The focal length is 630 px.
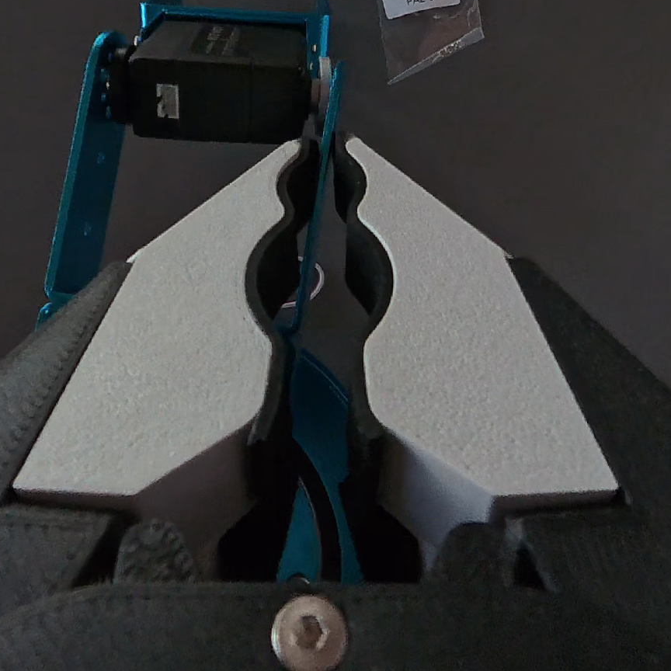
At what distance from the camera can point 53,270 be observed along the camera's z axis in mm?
134

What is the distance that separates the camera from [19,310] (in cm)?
23.9

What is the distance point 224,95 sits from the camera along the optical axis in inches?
5.28

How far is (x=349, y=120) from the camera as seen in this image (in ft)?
0.76

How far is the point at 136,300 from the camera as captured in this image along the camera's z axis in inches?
3.51

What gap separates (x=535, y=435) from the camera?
0.244 ft

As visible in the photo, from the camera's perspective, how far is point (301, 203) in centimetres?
12.5

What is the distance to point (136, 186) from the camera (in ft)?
0.77

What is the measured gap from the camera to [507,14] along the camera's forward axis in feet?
0.74
